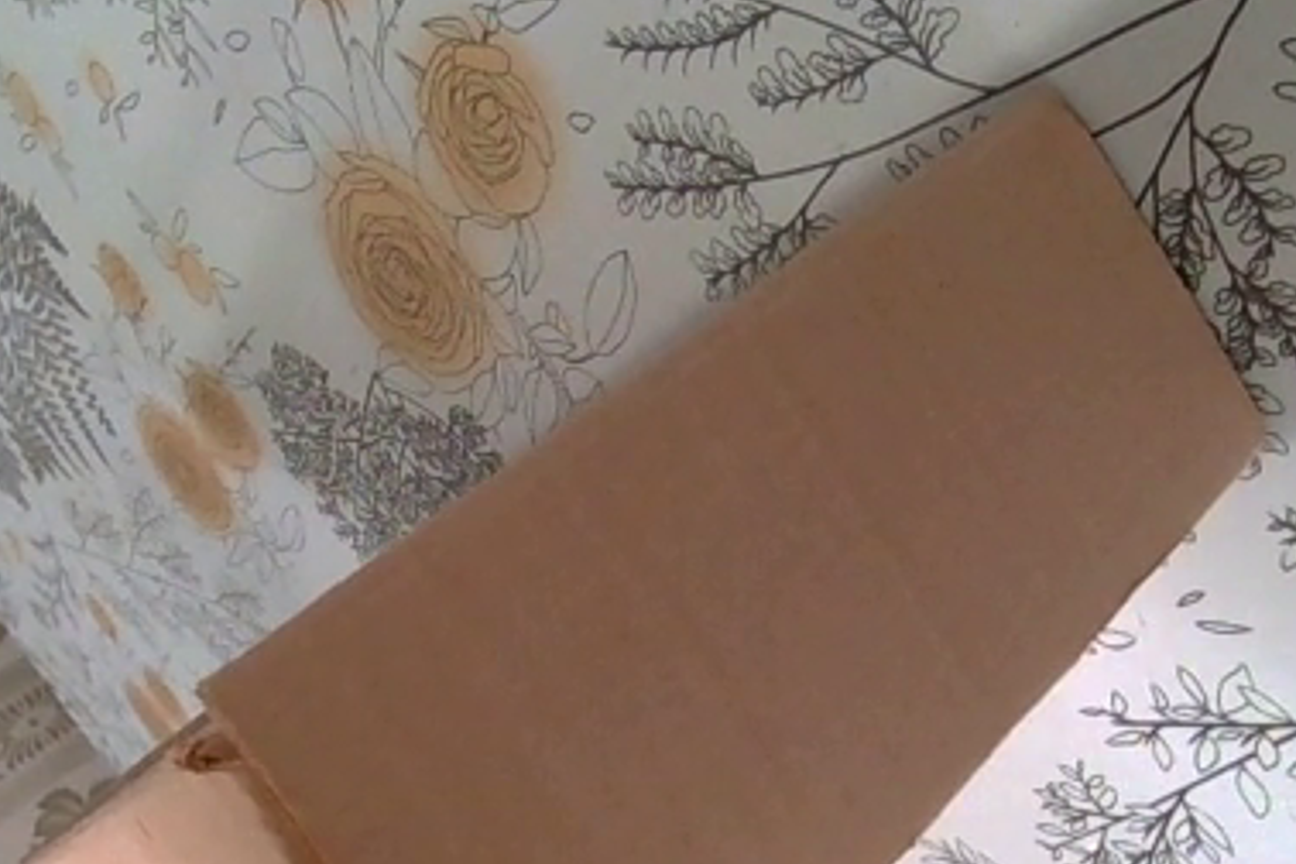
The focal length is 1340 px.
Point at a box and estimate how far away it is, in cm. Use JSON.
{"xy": [766, 670], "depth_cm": 10.1}
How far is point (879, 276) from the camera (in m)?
0.113
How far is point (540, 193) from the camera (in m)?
0.190
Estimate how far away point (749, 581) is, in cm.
10.2
